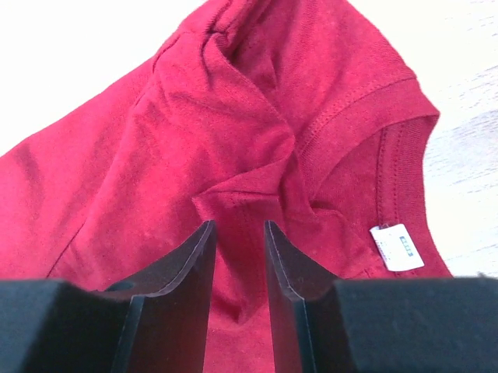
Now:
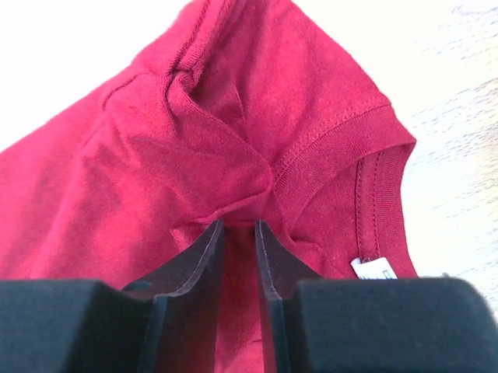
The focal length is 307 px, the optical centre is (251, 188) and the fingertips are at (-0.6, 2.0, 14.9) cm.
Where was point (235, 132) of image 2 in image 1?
[262, 93]
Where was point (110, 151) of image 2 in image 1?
[156, 109]
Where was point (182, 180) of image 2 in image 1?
[214, 140]
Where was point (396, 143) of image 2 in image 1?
[419, 115]
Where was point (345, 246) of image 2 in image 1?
[365, 213]
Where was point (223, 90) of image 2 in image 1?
[259, 60]
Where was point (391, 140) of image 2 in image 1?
[413, 111]
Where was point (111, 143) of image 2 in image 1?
[157, 101]
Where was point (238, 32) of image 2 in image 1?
[275, 9]
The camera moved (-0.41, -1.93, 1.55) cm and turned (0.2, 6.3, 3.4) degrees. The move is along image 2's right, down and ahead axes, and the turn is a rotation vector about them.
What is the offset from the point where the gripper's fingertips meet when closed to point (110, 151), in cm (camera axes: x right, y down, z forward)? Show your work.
Same point in image 1: (156, 109)
Lens distortion: small
Corrected for the turn = (156, 109) rotated by (-0.2, -6.3, -3.4) degrees = (113, 114)
Shift in y = 114 − 151 = -37 px
Pixels from centre = 114 − 188 = -74 px
Depth = (focal length × move down − pixels from centre × move ahead) ÷ shift = (307 × (-1.93) − (-74) × 1.55) ÷ (-37) = (-592.51 − (-114.7)) ÷ (-37) = -477.81 ÷ (-37) = 12.9 cm
Right of the camera = (x − centre x) × depth ÷ focal length = (110 − 251) × 12.9 ÷ 307 = -5.9 cm
Down from the camera = (y − centre y) × depth ÷ focal length = (151 − 188) × 12.9 ÷ 307 = -1.6 cm
From the fingertips = (right, down, depth) − fingertips = (-5.9, -1.6, 12.9) − (-0.6, 2.0, 14.9) = (-5.3, -3.6, -2.0) cm
Between the fingers? no
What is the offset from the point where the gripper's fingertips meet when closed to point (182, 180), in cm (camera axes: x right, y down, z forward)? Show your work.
Same point in image 1: (214, 140)
Lens distortion: small
Corrected for the turn = (214, 140) rotated by (-0.2, -6.3, -3.4) degrees = (176, 143)
Shift in y = 143 − 180 = -37 px
Pixels from centre = 143 − 188 = -45 px
Depth = (focal length × move down − pixels from centre × move ahead) ÷ shift = (307 × (-1.93) − (-45) × 1.55) ÷ (-37) = (-592.51 − (-69.75)) ÷ (-37) = -522.76 ÷ (-37) = 14.1 cm
Right of the camera = (x − centre x) × depth ÷ focal length = (182 − 251) × 14.1 ÷ 307 = -3.2 cm
Down from the camera = (y − centre y) × depth ÷ focal length = (180 − 188) × 14.1 ÷ 307 = -0.4 cm
From the fingertips = (right, down, depth) − fingertips = (-3.2, -0.4, 14.1) − (-0.6, 2.0, 14.9) = (-2.6, -2.4, -0.8) cm
Between the fingers? no
